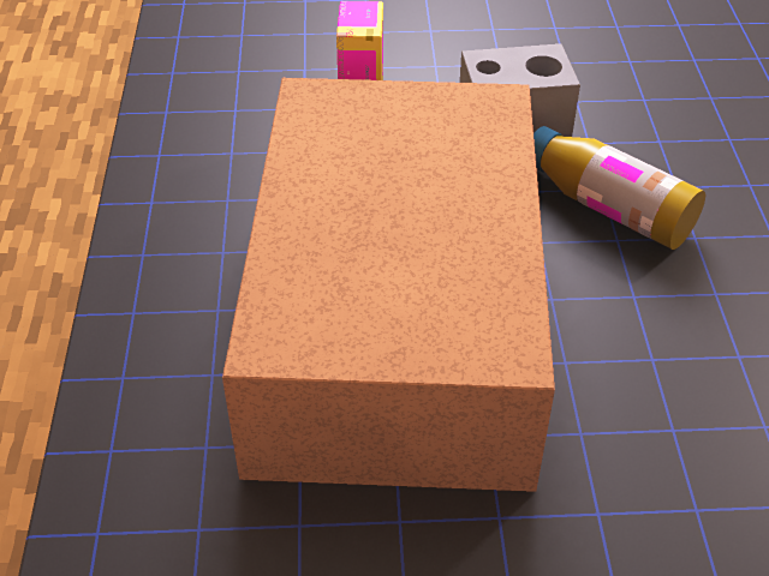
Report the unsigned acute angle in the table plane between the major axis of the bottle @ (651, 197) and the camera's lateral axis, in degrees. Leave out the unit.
41

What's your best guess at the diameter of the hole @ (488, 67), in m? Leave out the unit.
0.018

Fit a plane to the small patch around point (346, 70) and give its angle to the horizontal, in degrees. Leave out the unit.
90

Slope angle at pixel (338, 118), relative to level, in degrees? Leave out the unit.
0

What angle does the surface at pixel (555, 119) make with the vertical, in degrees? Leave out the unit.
0

